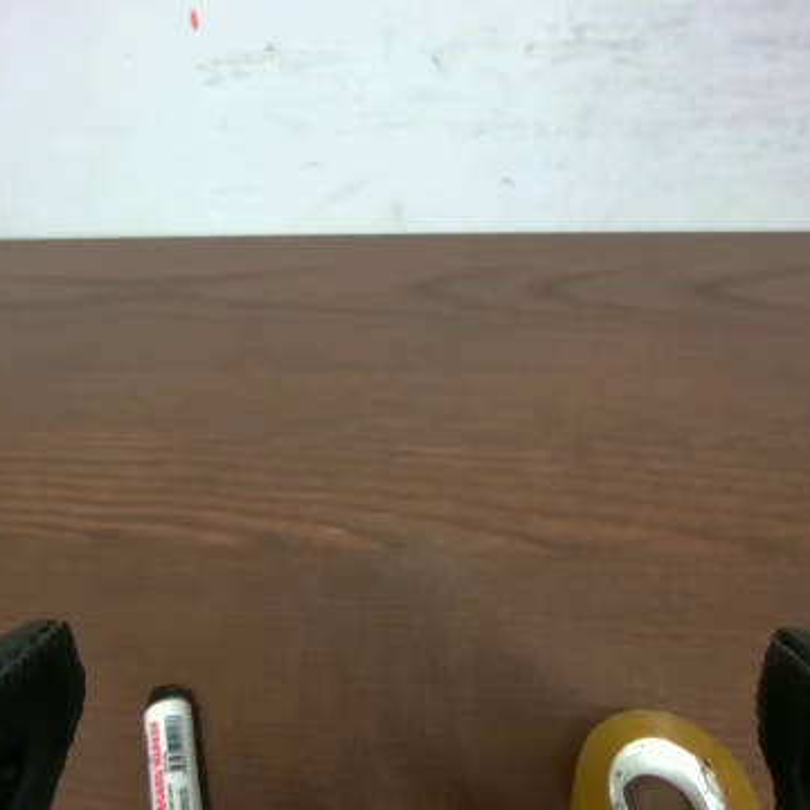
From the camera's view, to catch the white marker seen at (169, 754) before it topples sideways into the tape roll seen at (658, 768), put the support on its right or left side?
right
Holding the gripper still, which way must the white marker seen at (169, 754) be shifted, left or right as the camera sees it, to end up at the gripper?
right
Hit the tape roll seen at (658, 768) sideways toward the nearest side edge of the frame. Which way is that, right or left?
right
